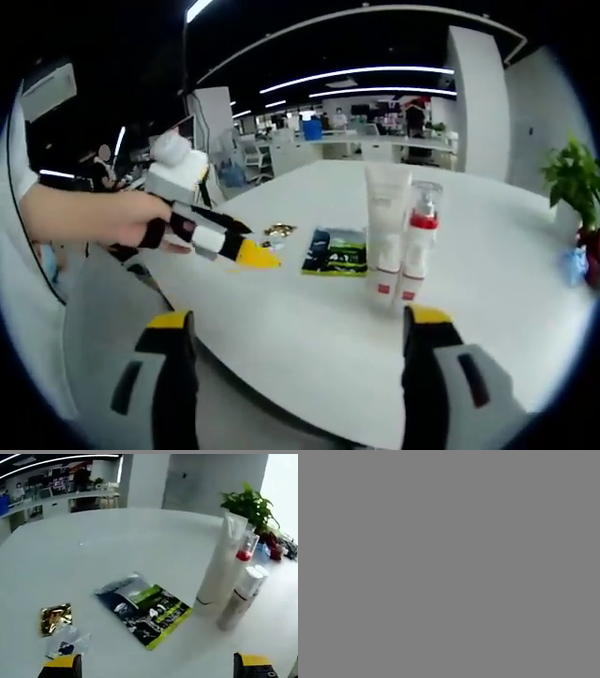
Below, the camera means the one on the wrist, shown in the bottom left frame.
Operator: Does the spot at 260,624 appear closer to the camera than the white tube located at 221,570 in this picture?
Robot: Nope.
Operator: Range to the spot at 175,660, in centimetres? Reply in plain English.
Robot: Looks like 17.8 centimetres.
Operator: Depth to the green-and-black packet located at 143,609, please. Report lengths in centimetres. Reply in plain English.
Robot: The depth is 25.3 centimetres.
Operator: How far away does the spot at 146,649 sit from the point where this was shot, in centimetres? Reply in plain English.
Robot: Close to 19.1 centimetres.
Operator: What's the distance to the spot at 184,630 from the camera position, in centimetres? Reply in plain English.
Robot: It's 22.7 centimetres away.
